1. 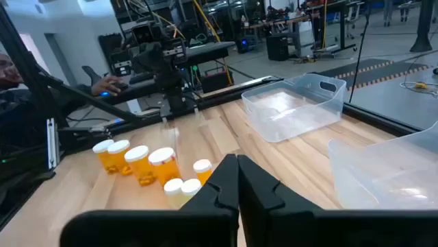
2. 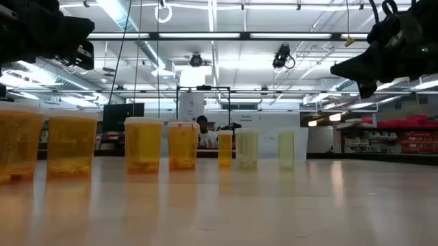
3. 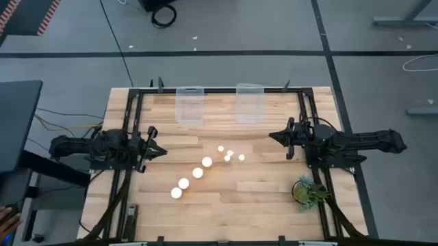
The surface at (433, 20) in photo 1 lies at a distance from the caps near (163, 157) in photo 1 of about 493 centimeters.
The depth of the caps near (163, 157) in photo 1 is 37 centimeters.
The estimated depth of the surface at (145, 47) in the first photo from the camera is 54 centimeters.
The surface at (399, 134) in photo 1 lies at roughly 38 centimeters from the camera.
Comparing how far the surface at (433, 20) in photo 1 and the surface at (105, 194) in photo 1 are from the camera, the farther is the surface at (433, 20) in photo 1.
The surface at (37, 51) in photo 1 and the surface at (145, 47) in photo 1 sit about 552 centimeters from each other.
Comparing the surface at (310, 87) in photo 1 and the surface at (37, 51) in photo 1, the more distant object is the surface at (37, 51) in photo 1.
